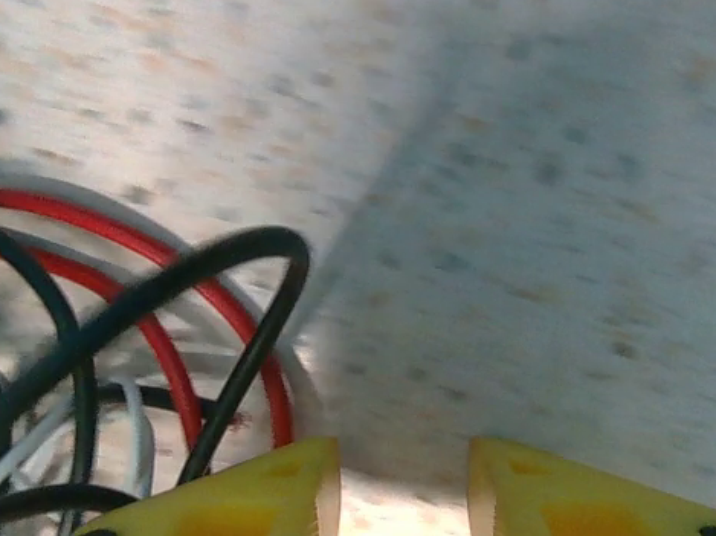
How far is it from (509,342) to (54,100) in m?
0.079

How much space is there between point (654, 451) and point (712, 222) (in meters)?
0.035

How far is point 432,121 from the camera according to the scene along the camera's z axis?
7.9 centimetres

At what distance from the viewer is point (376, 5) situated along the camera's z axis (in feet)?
0.251

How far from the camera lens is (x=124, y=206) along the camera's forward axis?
0.097 meters

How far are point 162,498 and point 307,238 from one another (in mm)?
39

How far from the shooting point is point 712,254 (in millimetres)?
75

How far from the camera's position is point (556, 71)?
0.073m

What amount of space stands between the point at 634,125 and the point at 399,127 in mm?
30

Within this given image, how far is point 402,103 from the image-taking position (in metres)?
0.080

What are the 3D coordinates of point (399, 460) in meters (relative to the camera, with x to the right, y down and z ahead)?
(0.007, 0.031, 0.097)

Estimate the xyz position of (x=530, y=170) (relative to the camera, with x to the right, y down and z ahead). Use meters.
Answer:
(0.023, -0.013, 0.078)

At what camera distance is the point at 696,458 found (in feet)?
0.275

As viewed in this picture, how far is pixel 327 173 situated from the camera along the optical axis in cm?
8.6

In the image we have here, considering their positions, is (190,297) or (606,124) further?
(190,297)

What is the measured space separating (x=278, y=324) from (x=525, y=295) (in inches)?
1.47

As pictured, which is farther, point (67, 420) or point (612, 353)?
point (67, 420)

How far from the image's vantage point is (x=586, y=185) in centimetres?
7.6

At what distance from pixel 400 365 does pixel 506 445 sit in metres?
0.019

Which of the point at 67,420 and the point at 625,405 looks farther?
the point at 67,420

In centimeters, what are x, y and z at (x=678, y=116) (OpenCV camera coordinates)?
(4.0, -1.9, 7.1)
